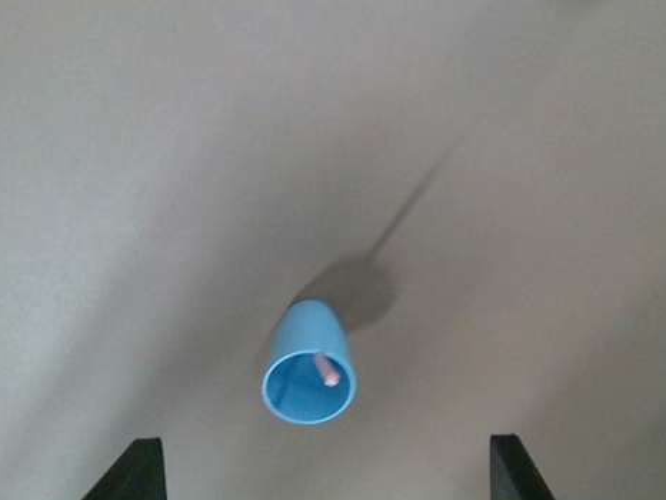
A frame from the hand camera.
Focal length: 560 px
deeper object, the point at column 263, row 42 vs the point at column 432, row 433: point at column 432, row 433
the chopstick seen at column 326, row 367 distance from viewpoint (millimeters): 501
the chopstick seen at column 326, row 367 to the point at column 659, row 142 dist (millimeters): 375
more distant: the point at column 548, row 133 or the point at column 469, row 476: point at column 469, row 476
